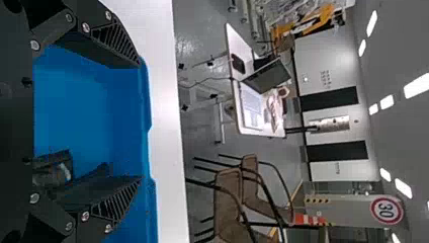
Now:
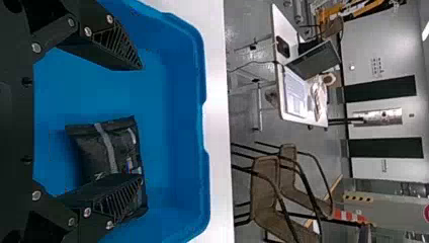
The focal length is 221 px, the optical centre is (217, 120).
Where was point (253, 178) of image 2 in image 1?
[216, 193]
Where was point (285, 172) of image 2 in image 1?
[248, 183]
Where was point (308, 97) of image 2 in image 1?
[264, 110]
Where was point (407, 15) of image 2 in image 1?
[346, 33]
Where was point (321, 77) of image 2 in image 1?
[276, 90]
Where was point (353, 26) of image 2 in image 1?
[303, 43]
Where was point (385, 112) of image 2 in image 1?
[336, 119]
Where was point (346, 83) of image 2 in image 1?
[301, 93]
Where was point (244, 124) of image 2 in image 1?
[206, 137]
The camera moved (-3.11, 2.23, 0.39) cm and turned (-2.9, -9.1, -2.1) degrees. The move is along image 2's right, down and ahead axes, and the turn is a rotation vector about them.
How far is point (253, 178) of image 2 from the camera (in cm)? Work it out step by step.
Same point in image 1: (216, 193)
Lens distortion: small
Without the rotation = (216, 193) rotated by (2.9, 9.1, 2.1) degrees = (249, 182)
Parallax in x = 249 - 253 = -4 px, too small to triangulate
Estimated depth ≈ 131.5 cm
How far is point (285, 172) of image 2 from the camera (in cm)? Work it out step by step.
Same point in image 1: (248, 183)
Lens distortion: small
Without the rotation = (248, 183) rotated by (2.9, 9.1, 2.1) degrees = (282, 175)
Parallax in x = 282 - 285 = -3 px, too small to triangulate
Estimated depth ≈ 180.2 cm
